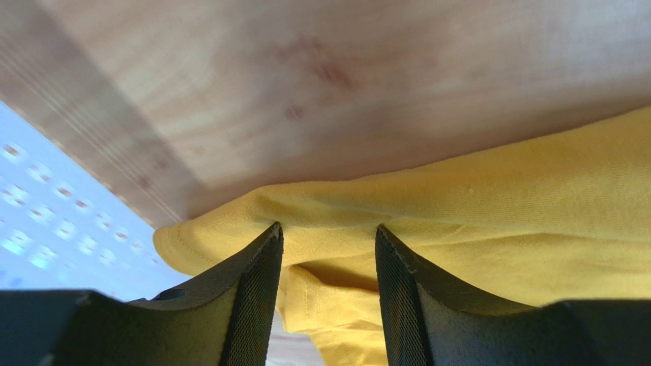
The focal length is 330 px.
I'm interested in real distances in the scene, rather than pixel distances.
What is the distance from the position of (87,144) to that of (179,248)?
0.06 metres

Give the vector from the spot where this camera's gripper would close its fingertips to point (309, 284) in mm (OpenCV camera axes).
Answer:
(-11, 36, 34)

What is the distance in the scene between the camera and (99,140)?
145 millimetres

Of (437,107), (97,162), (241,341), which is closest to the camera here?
(241,341)

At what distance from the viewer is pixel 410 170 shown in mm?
119

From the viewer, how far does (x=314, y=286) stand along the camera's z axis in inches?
7.23

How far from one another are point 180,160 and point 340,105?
0.08 meters

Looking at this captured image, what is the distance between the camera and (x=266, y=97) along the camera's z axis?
0.11 metres

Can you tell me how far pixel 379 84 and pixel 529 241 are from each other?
3.48 inches

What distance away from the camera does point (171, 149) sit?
140 millimetres

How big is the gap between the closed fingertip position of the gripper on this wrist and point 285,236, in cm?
2.0

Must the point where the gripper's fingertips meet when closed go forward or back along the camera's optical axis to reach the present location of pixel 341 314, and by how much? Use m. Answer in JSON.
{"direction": "forward", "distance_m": 0.054}

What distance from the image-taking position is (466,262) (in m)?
0.15

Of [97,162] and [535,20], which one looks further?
[97,162]

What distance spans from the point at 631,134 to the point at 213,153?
139mm

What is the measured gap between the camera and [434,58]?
3.54 inches

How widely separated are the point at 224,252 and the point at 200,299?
0.10m

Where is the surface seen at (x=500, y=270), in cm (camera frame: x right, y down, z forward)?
(7.6, 3.8, 14.6)

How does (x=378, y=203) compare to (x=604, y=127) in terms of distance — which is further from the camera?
(x=378, y=203)

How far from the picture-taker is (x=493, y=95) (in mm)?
94

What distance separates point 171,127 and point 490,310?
0.13 meters

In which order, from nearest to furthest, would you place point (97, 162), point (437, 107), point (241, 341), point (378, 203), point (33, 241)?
point (241, 341) < point (437, 107) < point (378, 203) < point (97, 162) < point (33, 241)

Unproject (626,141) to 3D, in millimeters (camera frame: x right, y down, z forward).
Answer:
(82, -12, 91)

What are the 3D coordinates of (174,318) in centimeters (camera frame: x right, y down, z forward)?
(-2.2, 1.9, 4.6)

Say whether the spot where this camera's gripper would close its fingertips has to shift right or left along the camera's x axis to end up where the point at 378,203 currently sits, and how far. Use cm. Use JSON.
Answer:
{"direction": "right", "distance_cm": 1.9}

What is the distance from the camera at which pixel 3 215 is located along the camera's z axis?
0.709 ft

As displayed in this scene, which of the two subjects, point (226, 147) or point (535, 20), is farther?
point (226, 147)
